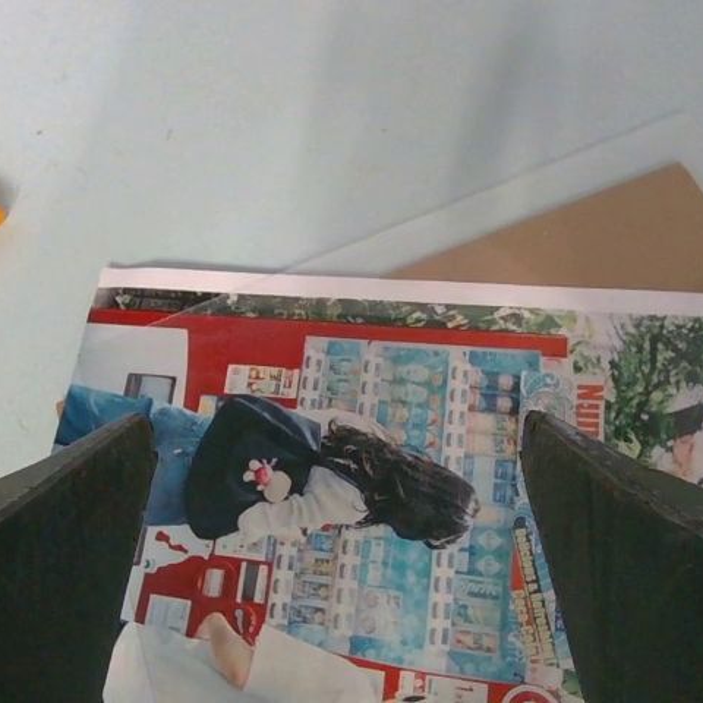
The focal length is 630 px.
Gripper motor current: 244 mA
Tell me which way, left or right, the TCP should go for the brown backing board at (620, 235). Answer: right
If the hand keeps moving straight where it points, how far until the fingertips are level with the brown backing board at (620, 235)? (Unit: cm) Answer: 20.4
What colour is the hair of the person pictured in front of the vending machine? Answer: The person's hair is dark, nearly black.
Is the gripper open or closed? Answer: It is open.
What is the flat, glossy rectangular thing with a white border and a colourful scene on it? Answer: It is a printed photo or poster showing a person by a vending machine.
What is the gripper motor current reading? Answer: The gripper motor current is 244 mA.
